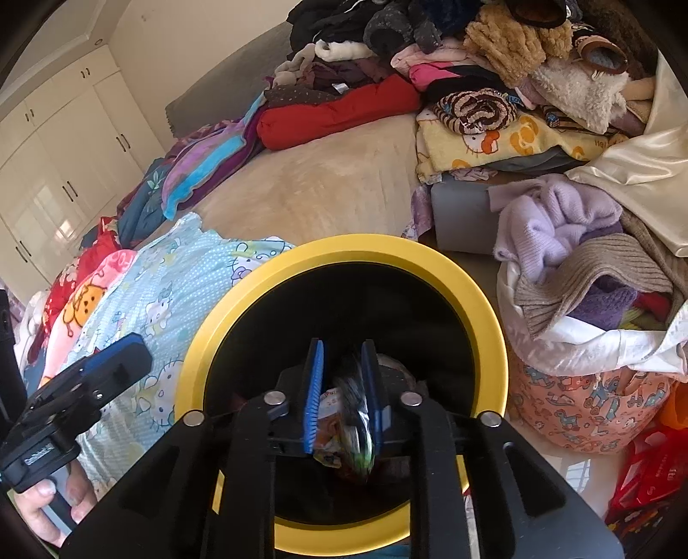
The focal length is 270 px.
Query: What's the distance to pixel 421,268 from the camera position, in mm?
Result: About 211 mm.
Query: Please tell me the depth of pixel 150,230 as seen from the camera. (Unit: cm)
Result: Pixel 150,230 sits about 81.0 cm away.
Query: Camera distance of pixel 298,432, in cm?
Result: I'd say 6.7 cm.
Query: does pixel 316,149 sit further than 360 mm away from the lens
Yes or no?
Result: yes
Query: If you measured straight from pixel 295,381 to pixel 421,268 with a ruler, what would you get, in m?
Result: Best guess: 0.153 m.
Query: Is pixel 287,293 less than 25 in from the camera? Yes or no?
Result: yes
